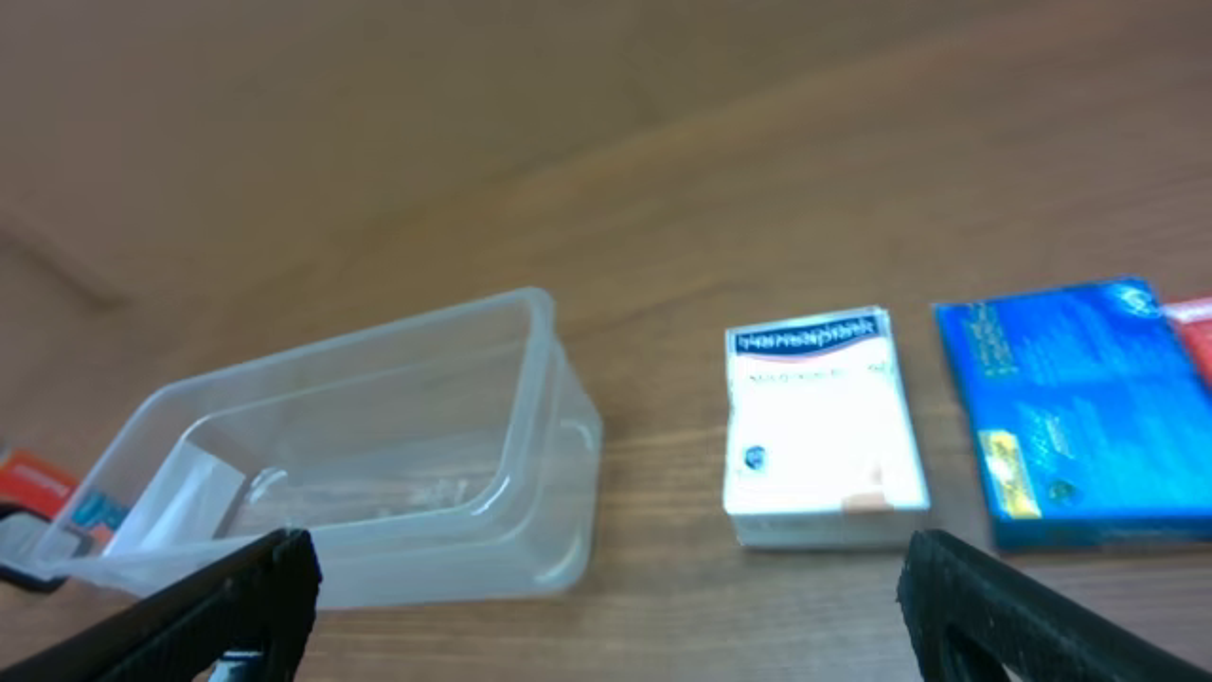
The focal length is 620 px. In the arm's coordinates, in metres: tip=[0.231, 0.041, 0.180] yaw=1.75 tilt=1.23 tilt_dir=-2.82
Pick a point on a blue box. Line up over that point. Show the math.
Blue box: at (1084, 391)
Spot straight below the gripper: below the picture
Gap right in the picture ≈ 0.140 m
Gap up in the picture ≈ 0.113 m
Picture right, in the arm's axes = (cos(yaw), sin(yaw)) = (cos(1.75), sin(1.75)) = (-0.178, 0.984)
Picture up, in the arm's axes = (-sin(yaw), cos(yaw)) = (-0.984, -0.178)
Move = gap right × picture right + gap up × picture up = 0.140 × (-0.178, 0.984) + 0.113 × (-0.984, -0.178) = (-0.136, 0.118) m
Target = tip + move = (0.231, 0.041) + (-0.136, 0.118) = (0.095, 0.159) m
Length of the move = √((-0.136)² + 0.118²) = 0.180 m
Lined up before moving (within 0.02 m)? 0.180 ≥ 0.02, so no
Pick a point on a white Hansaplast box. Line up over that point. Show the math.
White Hansaplast box: at (822, 466)
Spot straight below the gripper: below the picture
Gap right in the picture ≈ 0.037 m
Gap up in the picture ≈ 0.101 m
Picture right, in the arm's axes = (cos(yaw), sin(yaw)) = (cos(1.75), sin(1.75)) = (-0.178, 0.984)
Picture up, in the arm's axes = (-sin(yaw), cos(yaw)) = (-0.984, -0.178)
Move = gap right × picture right + gap up × picture up = 0.037 × (-0.178, 0.984) + 0.101 × (-0.984, -0.178) = (-0.106, 0.018) m
Target = tip + move = (0.231, 0.041) + (-0.106, 0.018) = (0.125, 0.059) m
Length of the move = √((-0.106)² + 0.018²) = 0.108 m
Lined up before moving (within 0.02 m)? 0.108 ≥ 0.02, so no
